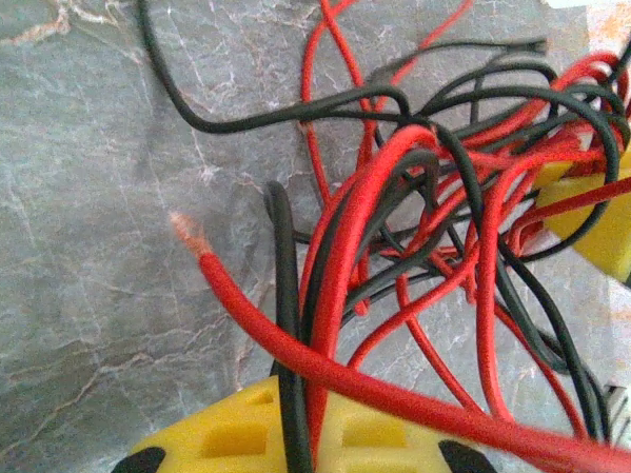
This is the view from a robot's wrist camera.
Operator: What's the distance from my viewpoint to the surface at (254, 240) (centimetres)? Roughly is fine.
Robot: About 14 centimetres from the camera.
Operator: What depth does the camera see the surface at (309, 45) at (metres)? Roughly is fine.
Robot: That's 0.16 metres.
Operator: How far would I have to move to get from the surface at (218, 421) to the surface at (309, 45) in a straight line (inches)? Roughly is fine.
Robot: approx 6 inches
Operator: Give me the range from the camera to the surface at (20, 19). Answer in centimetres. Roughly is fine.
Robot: It's 9 centimetres away.
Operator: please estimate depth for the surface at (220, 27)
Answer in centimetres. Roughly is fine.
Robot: About 13 centimetres.
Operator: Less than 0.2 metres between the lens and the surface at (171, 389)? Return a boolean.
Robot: true
